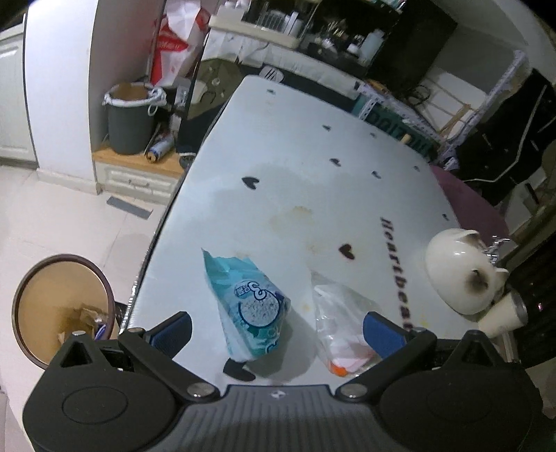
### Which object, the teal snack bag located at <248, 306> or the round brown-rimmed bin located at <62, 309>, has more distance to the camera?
Probably the round brown-rimmed bin.

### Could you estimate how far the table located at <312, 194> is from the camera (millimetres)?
Close to 407 millimetres.

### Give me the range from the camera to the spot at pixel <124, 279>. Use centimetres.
Maybe 91.8 centimetres.

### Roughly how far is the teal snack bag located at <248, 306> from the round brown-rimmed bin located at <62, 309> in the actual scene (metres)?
Around 0.615 metres.

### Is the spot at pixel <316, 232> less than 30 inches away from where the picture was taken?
yes

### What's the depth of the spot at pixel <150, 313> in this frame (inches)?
Looks like 8.6 inches.

